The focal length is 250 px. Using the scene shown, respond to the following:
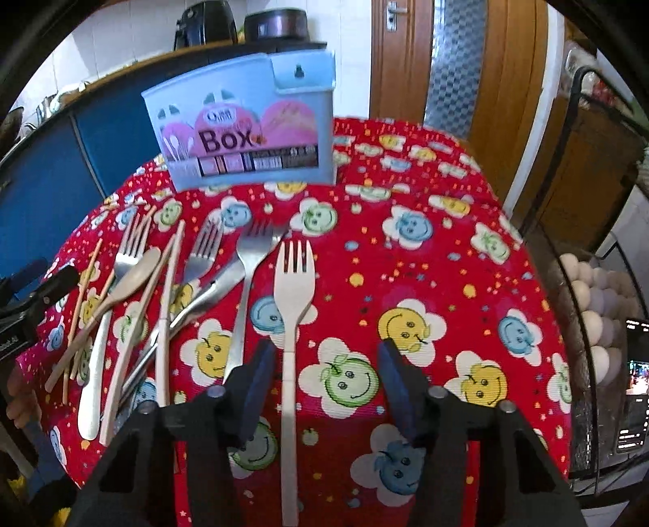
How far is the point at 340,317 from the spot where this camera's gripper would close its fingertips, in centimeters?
2.0

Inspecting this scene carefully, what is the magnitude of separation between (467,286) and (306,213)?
0.434 ft

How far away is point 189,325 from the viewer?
13.7cm

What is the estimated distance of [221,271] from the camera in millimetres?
158

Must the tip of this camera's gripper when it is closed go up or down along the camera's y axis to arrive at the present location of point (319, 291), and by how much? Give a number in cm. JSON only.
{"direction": "up", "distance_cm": 3.1}

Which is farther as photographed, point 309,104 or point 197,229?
point 197,229

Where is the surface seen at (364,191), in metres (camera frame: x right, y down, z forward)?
(0.033, -0.077, 0.202)

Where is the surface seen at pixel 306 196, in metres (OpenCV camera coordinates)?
(-0.016, -0.072, 0.203)

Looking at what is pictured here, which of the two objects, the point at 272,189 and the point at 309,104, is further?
the point at 272,189

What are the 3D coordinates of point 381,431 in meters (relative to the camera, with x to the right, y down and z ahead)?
(0.026, 0.069, 0.098)

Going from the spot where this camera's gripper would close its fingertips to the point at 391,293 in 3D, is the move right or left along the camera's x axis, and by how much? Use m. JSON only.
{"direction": "right", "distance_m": 0.038}

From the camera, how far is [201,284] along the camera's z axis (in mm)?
158

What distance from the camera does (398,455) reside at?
3.54 inches

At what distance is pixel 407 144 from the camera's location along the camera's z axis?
307 millimetres

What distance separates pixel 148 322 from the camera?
0.137 m

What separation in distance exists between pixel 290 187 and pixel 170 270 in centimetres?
12.4

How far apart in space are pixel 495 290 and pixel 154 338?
22.7cm

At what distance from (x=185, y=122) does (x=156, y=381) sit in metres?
0.217

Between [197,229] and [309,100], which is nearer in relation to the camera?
[309,100]

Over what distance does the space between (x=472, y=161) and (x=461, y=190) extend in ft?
0.342

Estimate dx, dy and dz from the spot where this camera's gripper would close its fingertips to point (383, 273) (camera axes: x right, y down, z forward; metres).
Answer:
(0.036, -0.042, 0.026)

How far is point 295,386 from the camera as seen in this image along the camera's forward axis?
0.374ft

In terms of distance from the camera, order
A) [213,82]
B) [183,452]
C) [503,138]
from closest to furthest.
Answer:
[183,452] → [213,82] → [503,138]

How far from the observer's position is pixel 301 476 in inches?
3.39

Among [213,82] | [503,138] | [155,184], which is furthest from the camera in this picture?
[503,138]

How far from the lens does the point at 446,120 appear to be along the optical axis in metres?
0.960

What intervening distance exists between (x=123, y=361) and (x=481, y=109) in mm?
1442
